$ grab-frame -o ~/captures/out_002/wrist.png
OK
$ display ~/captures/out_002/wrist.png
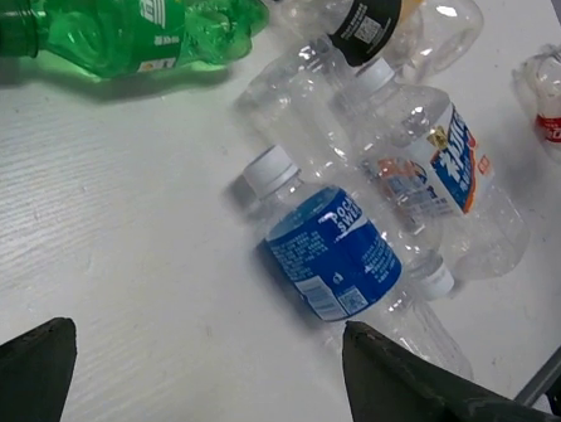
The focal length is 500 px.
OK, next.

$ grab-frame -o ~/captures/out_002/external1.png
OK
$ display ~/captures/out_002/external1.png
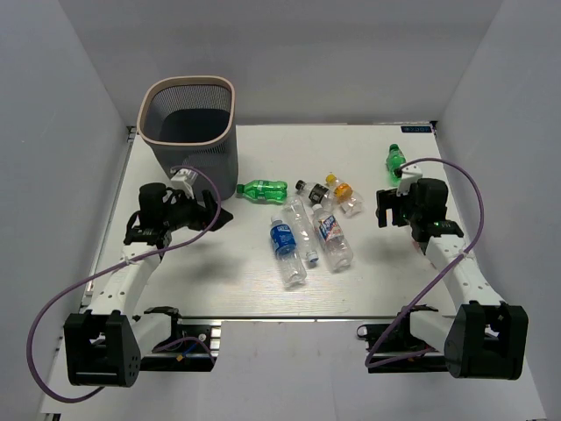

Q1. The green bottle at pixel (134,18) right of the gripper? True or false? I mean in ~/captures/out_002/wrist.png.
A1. false

